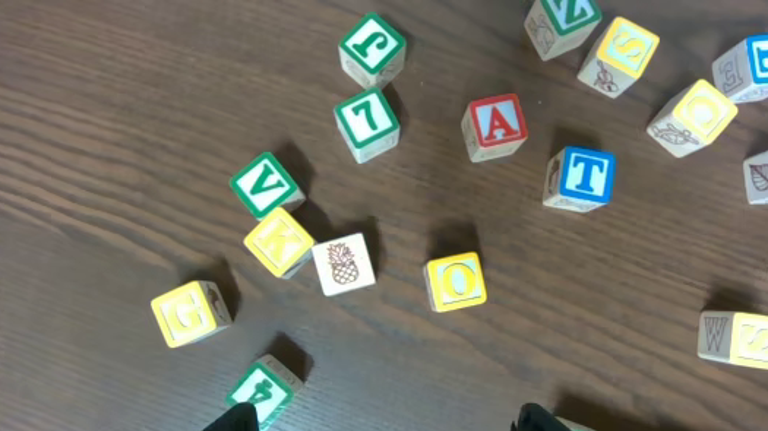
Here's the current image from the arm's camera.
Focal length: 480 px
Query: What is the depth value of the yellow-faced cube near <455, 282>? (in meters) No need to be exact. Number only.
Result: 0.27
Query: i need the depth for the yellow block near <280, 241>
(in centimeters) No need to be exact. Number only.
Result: 27
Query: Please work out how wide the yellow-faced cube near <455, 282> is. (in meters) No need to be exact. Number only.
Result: 0.03
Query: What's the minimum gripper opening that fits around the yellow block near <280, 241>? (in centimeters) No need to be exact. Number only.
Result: 3
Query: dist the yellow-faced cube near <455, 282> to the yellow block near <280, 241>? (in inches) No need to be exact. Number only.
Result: 4
